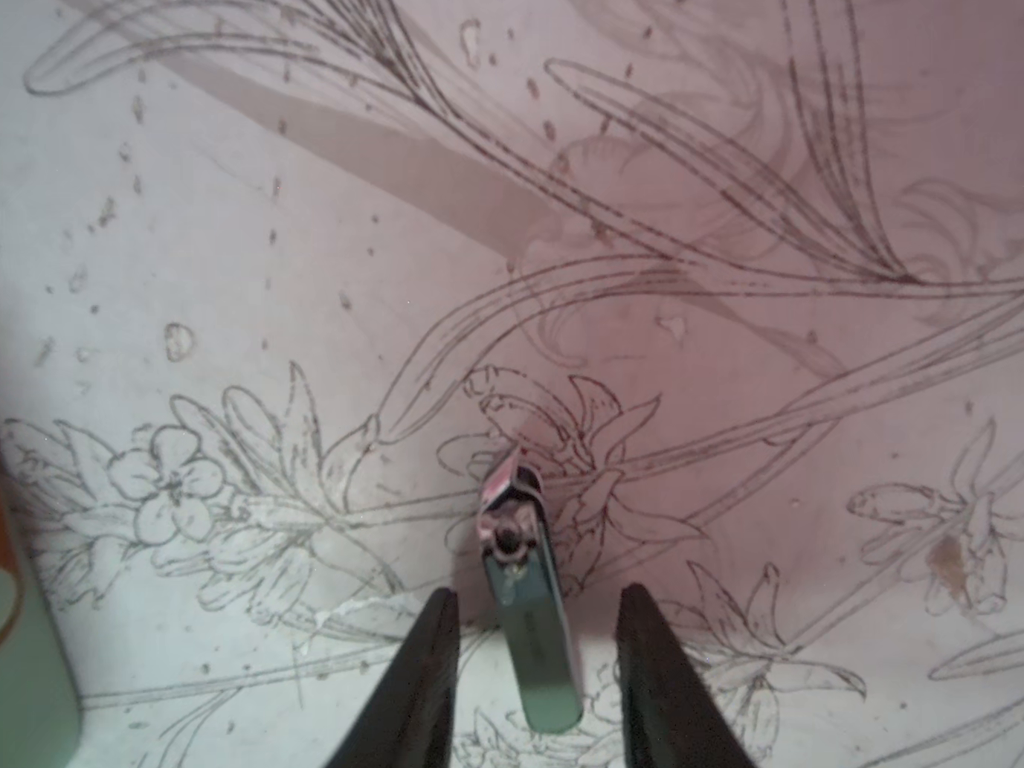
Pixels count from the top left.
Guess how far the small clipper is from the lens.
A. 9 cm
B. 4 cm
-> A
is the small clipper thinner than 3 cm across
A. No
B. Yes
-> B
Length of the small clipper (longest side)?
A. 5 cm
B. 3 cm
-> A
